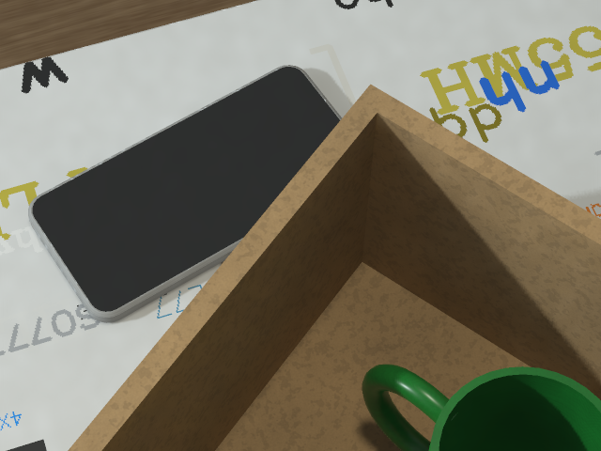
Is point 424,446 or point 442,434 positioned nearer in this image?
point 442,434

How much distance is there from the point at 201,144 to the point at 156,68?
0.170 feet

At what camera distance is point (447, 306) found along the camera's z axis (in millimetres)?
676

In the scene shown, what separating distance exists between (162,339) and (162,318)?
5.40 inches

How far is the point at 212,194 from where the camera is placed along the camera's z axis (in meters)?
0.702

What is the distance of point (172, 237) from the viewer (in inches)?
27.24

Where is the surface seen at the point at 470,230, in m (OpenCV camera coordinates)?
(0.065, 0.002, 0.615)

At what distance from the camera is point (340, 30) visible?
755 millimetres

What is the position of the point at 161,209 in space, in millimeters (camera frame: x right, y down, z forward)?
(-60, -7, 698)

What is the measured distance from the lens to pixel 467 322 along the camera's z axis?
67.6 cm

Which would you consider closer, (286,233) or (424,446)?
(286,233)

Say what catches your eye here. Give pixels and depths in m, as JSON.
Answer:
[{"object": "phone", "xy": [180, 194], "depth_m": 0.702}]

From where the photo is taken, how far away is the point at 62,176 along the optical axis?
0.715 metres

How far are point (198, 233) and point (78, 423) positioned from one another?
9.6 cm

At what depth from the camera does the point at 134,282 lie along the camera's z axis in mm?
681

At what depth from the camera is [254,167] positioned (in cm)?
70.9

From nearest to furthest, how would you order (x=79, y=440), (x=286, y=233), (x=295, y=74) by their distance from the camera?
(x=79, y=440) < (x=286, y=233) < (x=295, y=74)

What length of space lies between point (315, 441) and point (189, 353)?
0.391 feet
